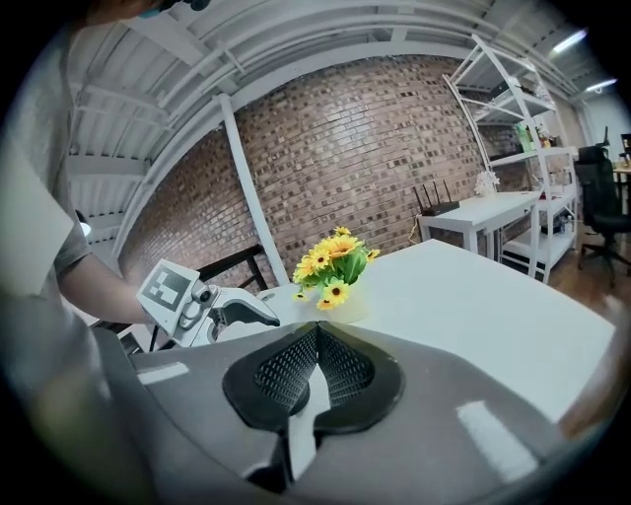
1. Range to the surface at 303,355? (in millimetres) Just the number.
81
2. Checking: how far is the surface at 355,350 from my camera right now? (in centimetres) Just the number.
6.4
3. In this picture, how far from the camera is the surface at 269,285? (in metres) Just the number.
1.430
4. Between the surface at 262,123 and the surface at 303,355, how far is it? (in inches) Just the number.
65.3
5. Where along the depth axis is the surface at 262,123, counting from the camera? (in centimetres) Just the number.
108.2
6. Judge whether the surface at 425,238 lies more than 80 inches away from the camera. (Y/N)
N
